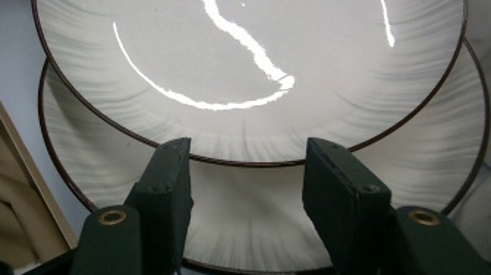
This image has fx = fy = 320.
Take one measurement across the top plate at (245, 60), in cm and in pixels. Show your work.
True size ≈ 14.9 cm
Opposite edges: (54, 67), (450, 67)
Size in pixels = 450 - 54 = 396 px
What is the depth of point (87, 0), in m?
0.155
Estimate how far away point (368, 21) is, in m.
0.164
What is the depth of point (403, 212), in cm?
6.5
